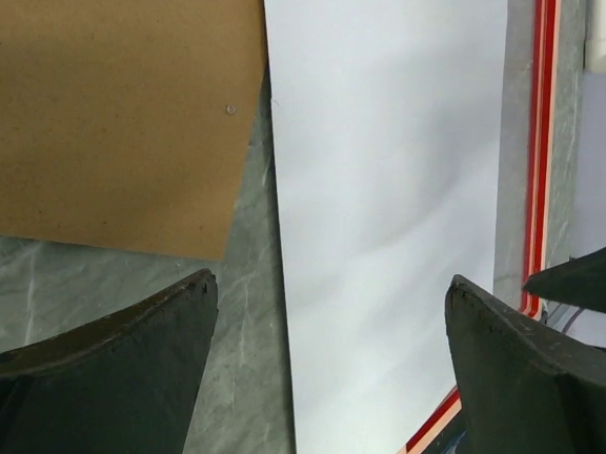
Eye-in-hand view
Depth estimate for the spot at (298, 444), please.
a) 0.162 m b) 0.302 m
b)
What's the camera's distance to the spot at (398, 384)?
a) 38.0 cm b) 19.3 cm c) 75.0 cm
a)
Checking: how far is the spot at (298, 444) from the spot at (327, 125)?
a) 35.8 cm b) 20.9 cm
b)
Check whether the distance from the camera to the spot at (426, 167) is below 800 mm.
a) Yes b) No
a)
